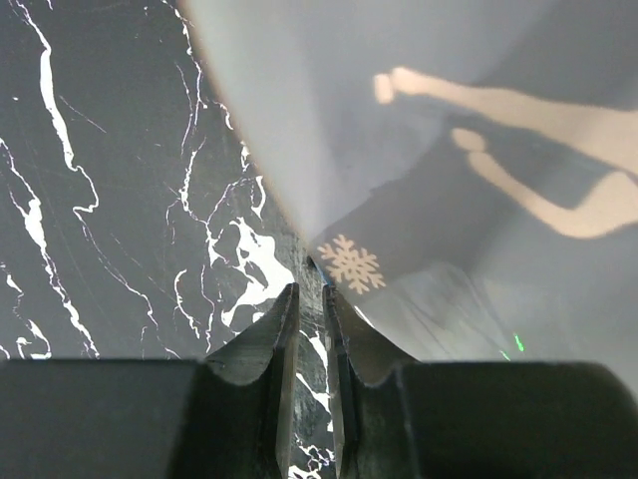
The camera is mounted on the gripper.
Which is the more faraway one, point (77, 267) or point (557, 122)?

point (77, 267)

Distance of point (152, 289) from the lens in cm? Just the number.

19.3

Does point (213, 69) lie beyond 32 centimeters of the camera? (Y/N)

N

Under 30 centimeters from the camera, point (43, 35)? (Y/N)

Y

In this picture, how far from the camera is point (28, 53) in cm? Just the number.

15.4

